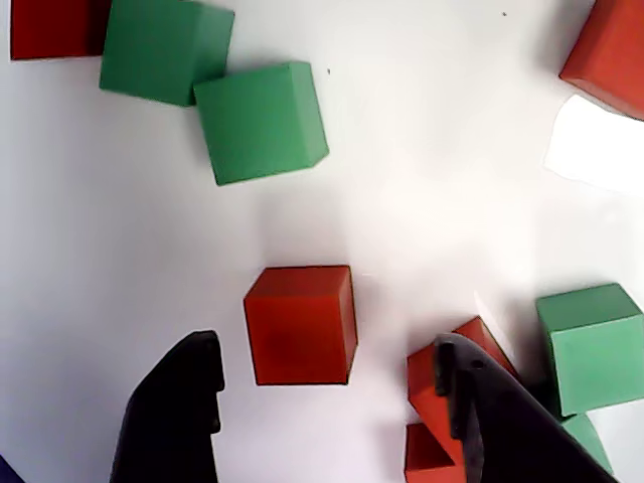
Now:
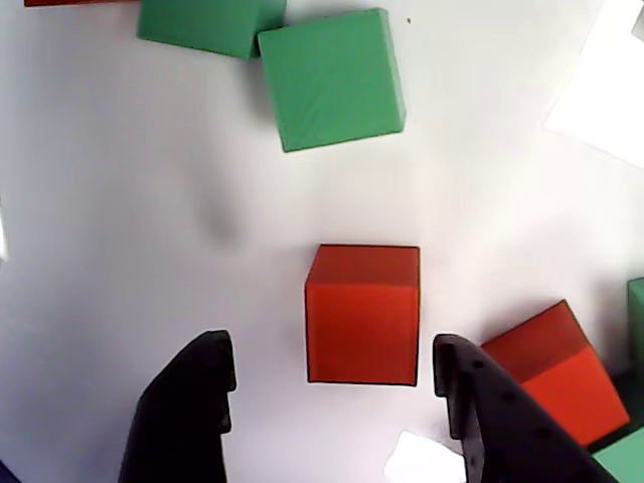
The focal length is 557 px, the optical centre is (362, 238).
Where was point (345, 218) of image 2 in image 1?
[285, 243]
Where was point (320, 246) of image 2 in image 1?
[265, 269]
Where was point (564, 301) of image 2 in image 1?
[478, 317]
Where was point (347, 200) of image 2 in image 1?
[286, 227]
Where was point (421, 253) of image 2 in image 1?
[351, 271]
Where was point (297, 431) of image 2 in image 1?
[251, 427]
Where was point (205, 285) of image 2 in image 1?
[173, 298]
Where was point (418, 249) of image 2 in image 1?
[348, 267]
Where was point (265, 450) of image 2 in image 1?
[225, 444]
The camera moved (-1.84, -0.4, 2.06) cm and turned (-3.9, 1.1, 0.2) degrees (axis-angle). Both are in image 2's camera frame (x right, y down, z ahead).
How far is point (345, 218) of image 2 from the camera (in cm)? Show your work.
Match in image 1: (285, 243)
Lens distortion: small
Corrected for the turn = (285, 243) rotated by (3.9, -1.1, -0.2) degrees = (274, 205)
Shift in x = 274 − 345 = -71 px
Pixels from centre = 274 − 362 = -88 px
Depth = (focal length × move right − pixels from centre × move ahead) ÷ shift = (557 × (-1.84) − (-88) × 2.06) ÷ (-71) = (-1024.88 − (-181.28)) ÷ (-71) = -843.6 ÷ (-71) = 11.9 cm
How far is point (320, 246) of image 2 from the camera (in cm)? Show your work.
Match in image 1: (265, 269)
Lens distortion: small
Corrected for the turn = (265, 269) rotated by (3.9, -1.1, -0.2) degrees = (254, 231)
Shift in x = 254 − 320 = -66 px
Pixels from centre = 254 − 362 = -108 px
Depth = (focal length × move right − pixels from centre × move ahead) ÷ shift = (557 × (-1.84) − (-108) × 2.06) ÷ (-66) = (-1024.88 − (-222.48)) ÷ (-66) = -802.4 ÷ (-66) = 12.2 cm
